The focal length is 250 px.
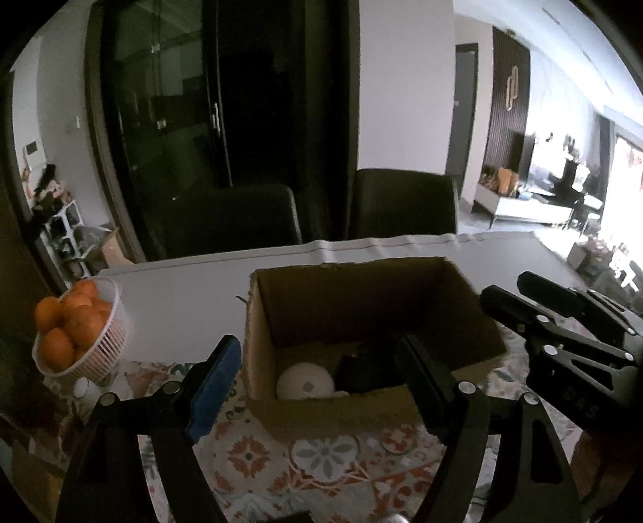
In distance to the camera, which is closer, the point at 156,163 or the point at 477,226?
the point at 156,163

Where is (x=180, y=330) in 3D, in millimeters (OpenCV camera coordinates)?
(-242, 99, 377)

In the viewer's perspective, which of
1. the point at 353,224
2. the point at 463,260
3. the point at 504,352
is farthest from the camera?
the point at 353,224

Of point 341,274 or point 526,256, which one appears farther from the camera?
point 526,256

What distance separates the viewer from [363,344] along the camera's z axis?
1.118ft

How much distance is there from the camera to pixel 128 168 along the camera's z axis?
1095mm

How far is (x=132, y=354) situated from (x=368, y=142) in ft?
4.416

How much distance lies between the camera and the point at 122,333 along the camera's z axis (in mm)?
335

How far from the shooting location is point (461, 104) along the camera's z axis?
6.920 feet

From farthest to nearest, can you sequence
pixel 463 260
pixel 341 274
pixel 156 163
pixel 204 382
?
pixel 156 163 > pixel 463 260 > pixel 341 274 > pixel 204 382

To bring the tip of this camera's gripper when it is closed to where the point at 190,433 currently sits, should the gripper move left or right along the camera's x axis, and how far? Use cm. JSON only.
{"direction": "left", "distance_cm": 3.8}

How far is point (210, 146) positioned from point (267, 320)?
1.279 metres

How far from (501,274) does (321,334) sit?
0.466m

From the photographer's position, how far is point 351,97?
39.57 inches

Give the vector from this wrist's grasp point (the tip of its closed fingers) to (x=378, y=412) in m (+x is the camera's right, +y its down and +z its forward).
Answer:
(0.051, 0.082, 0.052)

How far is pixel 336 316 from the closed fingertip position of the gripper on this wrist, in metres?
0.179

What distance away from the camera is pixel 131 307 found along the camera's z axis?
41.0 cm

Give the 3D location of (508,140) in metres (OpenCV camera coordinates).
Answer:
(2.138, -1.503, 1.859)

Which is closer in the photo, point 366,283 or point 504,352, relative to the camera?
point 504,352

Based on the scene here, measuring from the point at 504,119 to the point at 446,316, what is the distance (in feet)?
9.495

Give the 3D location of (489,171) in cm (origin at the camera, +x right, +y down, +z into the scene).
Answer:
(191.6, -114.4, 211.3)

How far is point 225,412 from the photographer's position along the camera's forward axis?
27.4cm

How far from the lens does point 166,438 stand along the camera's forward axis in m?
0.048

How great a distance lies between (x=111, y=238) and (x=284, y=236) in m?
1.364

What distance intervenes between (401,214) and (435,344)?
53.1 centimetres

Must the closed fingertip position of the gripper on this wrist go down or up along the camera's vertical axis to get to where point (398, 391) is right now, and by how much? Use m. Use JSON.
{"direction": "down", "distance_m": 0.051}

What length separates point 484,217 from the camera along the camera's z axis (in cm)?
225.6
